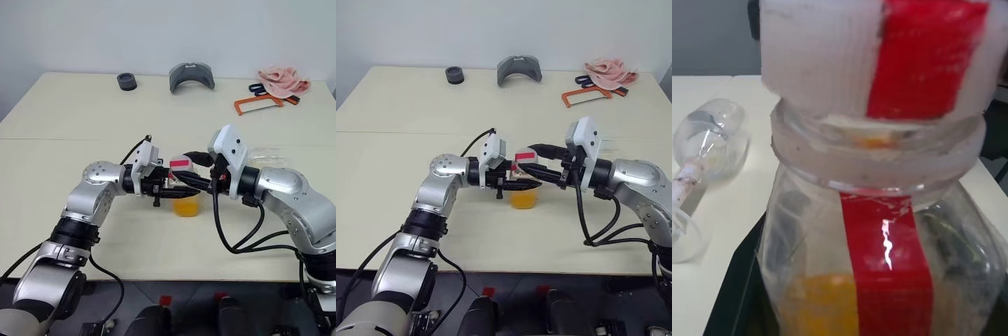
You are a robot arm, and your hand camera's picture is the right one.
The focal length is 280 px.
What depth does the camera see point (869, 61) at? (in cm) 11.0 centimeters from the camera.
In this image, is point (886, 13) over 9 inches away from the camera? nope
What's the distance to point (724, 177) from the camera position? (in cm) About 31.6 centimeters from the camera.
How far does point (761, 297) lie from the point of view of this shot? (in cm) Roughly 6.0 centimeters.
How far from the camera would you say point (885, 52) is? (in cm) Looks like 10.8 centimeters.
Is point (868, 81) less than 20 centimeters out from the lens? yep
